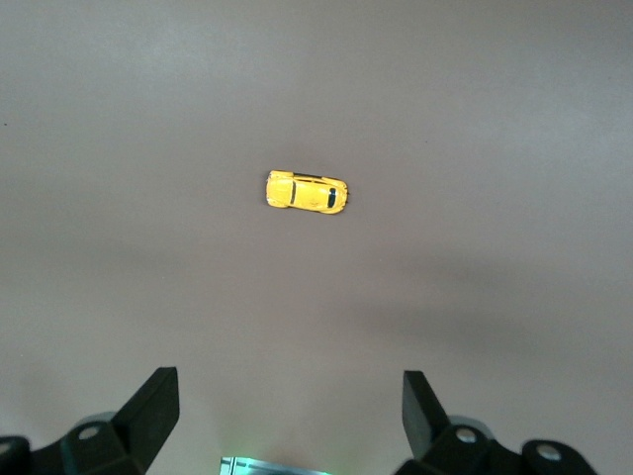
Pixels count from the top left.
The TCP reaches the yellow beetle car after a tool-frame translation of 1 in left, 3 in up and 13 in forward.
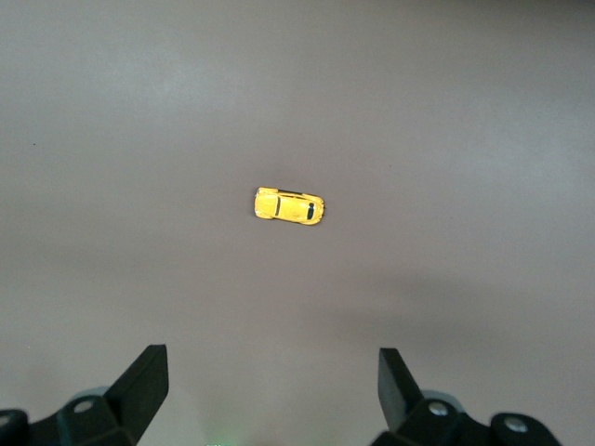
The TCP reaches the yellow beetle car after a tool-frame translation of 1 in left, 2 in up and 15 in forward.
